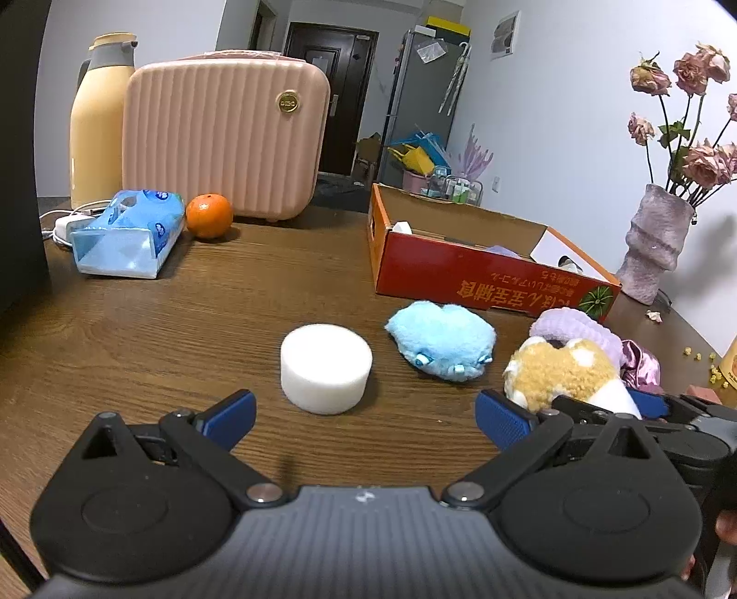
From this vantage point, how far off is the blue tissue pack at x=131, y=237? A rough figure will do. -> Around 0.27 m.
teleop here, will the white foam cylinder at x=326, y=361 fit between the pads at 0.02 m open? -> No.
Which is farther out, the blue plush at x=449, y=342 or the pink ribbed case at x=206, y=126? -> The pink ribbed case.
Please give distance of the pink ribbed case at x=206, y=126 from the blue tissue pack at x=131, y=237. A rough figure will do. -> Around 0.20 m.
